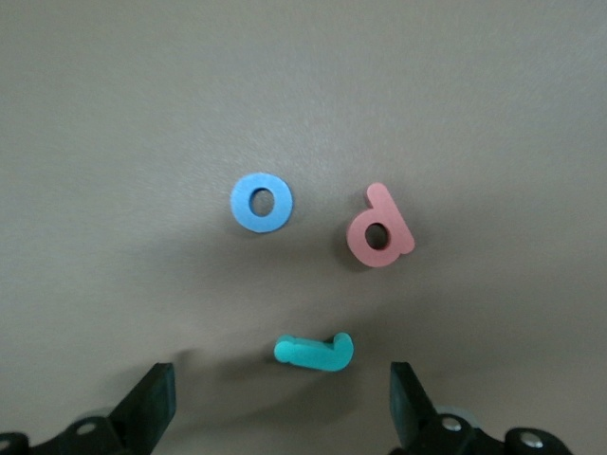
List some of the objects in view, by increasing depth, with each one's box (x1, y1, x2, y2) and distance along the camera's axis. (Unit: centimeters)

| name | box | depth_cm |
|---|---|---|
| blue foam letter o | [230, 173, 293, 233] | 15.1 |
| pink foam letter d | [346, 183, 414, 267] | 15.5 |
| teal foam letter | [274, 333, 354, 372] | 15.7 |

